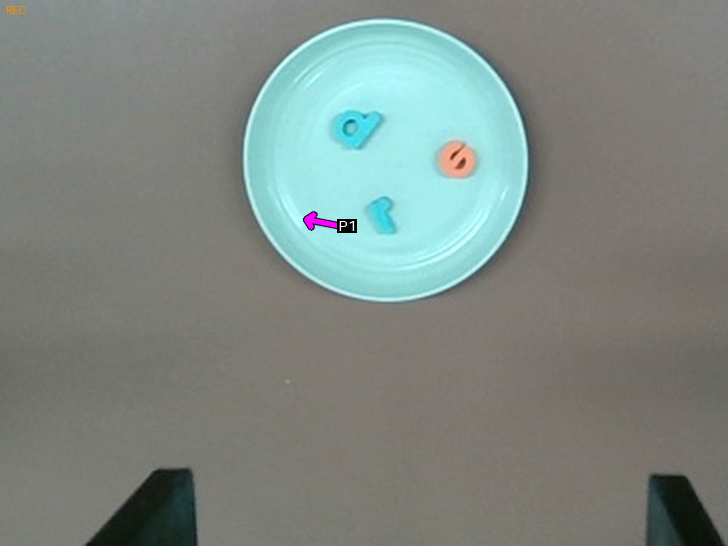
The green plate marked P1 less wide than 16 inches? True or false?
true
